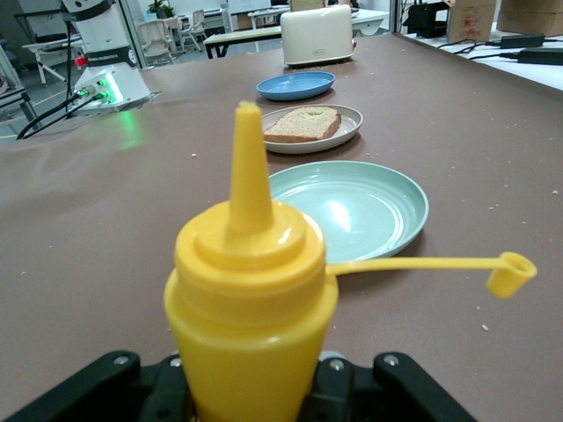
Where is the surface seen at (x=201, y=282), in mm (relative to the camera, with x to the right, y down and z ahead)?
(-18, 15, 74)

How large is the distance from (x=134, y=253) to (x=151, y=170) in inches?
8.84

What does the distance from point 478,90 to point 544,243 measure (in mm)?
516

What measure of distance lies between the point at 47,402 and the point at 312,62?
3.885ft

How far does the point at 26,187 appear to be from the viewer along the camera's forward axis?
0.568 m

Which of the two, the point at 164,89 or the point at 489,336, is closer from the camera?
the point at 489,336

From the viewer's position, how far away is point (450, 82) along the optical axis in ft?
2.557

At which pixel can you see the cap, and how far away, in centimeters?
[510, 273], 15.6 centimeters

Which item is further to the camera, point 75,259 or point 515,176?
point 515,176

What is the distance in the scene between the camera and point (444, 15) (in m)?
1.320

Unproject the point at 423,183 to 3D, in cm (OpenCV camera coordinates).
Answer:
(17.4, -3.6, 42.3)

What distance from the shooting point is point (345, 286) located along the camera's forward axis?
0.295 meters

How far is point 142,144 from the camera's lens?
0.678 metres

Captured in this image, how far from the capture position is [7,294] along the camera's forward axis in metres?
0.342

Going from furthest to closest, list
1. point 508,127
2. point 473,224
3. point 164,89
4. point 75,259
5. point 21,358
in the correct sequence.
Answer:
point 164,89 → point 508,127 → point 75,259 → point 473,224 → point 21,358

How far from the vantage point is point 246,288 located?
0.072 metres

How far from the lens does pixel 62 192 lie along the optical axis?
0.537m

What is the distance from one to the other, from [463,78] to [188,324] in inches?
35.76
